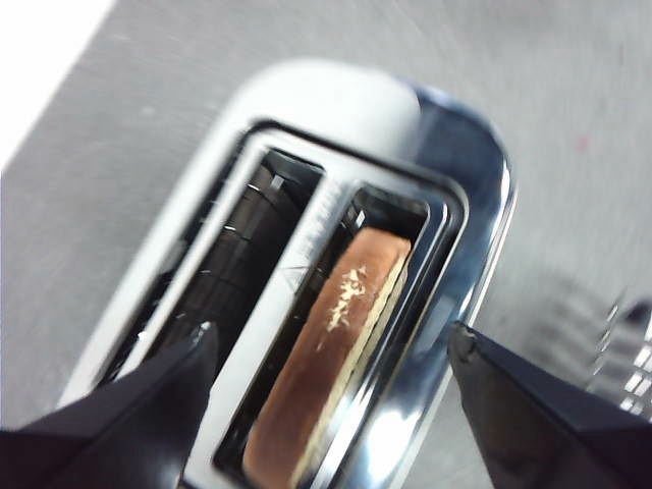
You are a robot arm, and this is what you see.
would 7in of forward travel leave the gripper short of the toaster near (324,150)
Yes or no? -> no
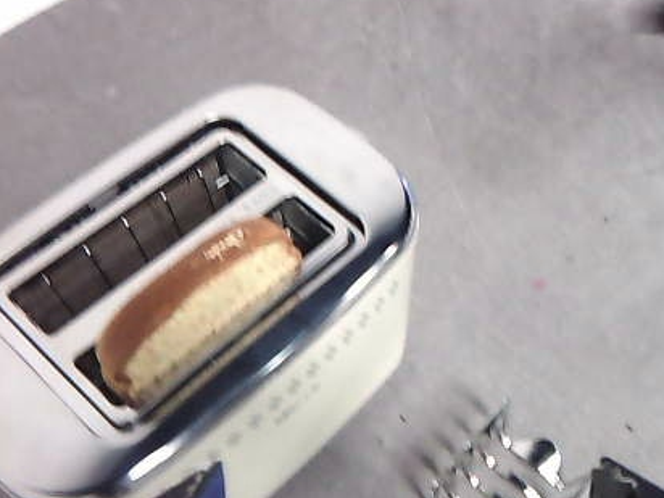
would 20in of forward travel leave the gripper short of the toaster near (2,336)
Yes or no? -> no
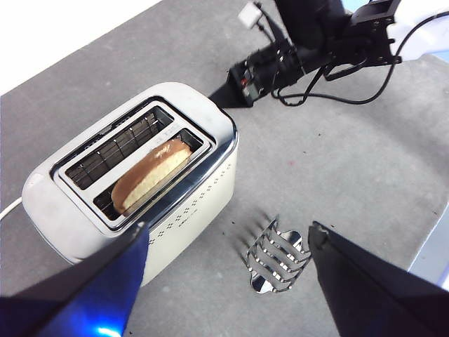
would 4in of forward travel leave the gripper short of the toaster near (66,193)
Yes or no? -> yes
